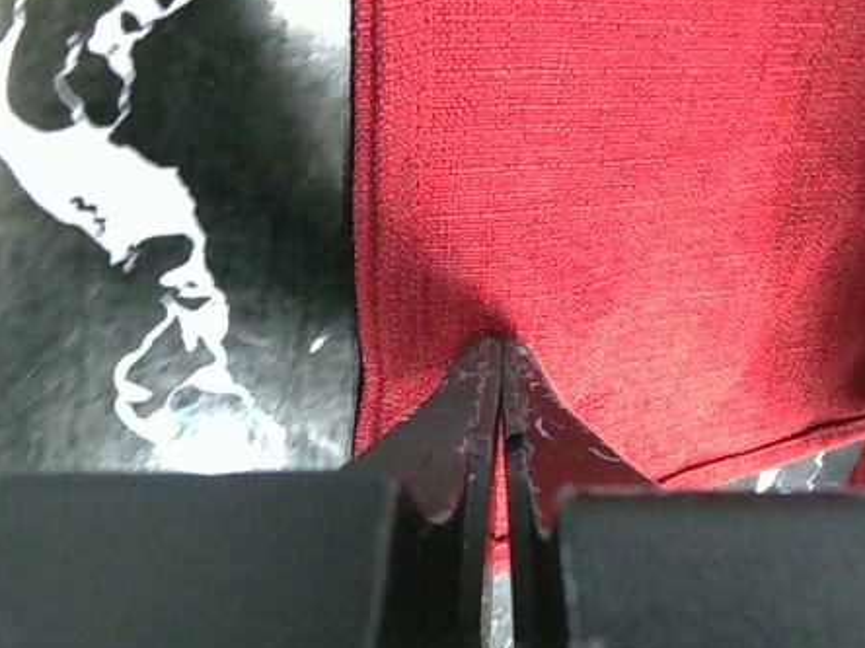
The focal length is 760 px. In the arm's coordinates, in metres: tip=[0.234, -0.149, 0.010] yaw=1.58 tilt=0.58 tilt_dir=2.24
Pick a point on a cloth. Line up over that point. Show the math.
Cloth: pixel (712, 57)
Spot straight below the gripper: (500, 354)
Gap right in the image ~ 0.044 m
Gap up in the image ~ 0.055 m
Image right, in the arm's axes = (cos(yaw), sin(yaw)) = (cos(1.58), sin(1.58)) = (-0.009, 1.000)
Image up, in the arm's axes = (-sin(yaw), cos(yaw)) = (-1.000, -0.009)
Move = gap right * image right + gap up * image up = 0.044 * (-0.009, 1.000) + 0.055 * (-1.000, -0.009) = (-0.055, 0.044) m
Goal = tip + move = (0.234, -0.149) + (-0.055, 0.044) = (0.179, -0.105) m
Distance to move = sqrt((-0.055)**2 + 0.044**2) = 0.070 m
Lined up before the move (within 0.02 m)? 0.070 >= 0.02, so no
